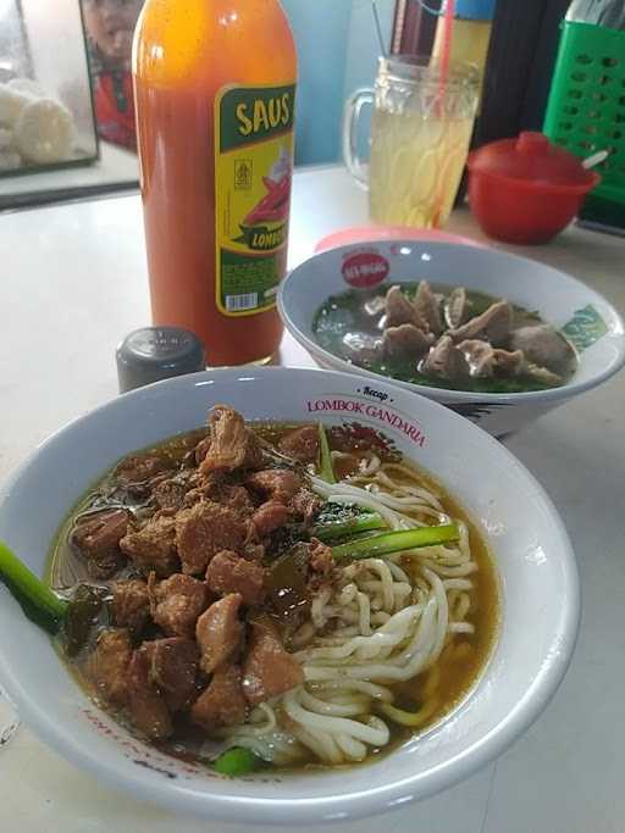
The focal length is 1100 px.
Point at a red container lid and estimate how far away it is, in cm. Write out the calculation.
Position in the image: (532, 164)
Opposite edges: (469, 154), (597, 177)
Apparent size = sqrt((597 - 469)^2 + (177 - 154)^2) = 130 px
True size ≈ 9.5 cm
Depth = focal length * true size / apparent size = 1100 * 9.5 / 130 = 80.4 cm
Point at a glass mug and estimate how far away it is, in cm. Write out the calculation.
Position in the image: (413, 139)
Opposite edges: (399, 225), (426, 59)
Apparent size = sqrt((426 - 399)^2 + (225 - 59)^2) = 168 px
True size ≈ 12.5 cm
Depth = focal length * true size / apparent size = 1100 * 12.5 / 168 = 81.8 cm
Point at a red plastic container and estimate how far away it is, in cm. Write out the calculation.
Position in the image: (526, 188)
Opposite edges: (469, 190), (598, 181)
Apparent size = sqrt((598 - 469)^2 + (190 - 181)^2) = 129 px
True size ≈ 9.6 cm
Depth = focal length * true size / apparent size = 1100 * 9.6 / 129 = 81.9 cm
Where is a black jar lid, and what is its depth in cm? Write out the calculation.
Position in the image: (158, 356)
Opposite edges: (117, 366), (202, 345)
Apparent size = sqrt((202 - 117)^2 + (366 - 345)^2) = 88 px
True size ≈ 4.6 cm
Depth = focal length * true size / apparent size = 1100 * 4.6 / 88 = 57.5 cm
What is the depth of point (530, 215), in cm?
82.6
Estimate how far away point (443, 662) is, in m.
0.510
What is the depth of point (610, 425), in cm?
65.2
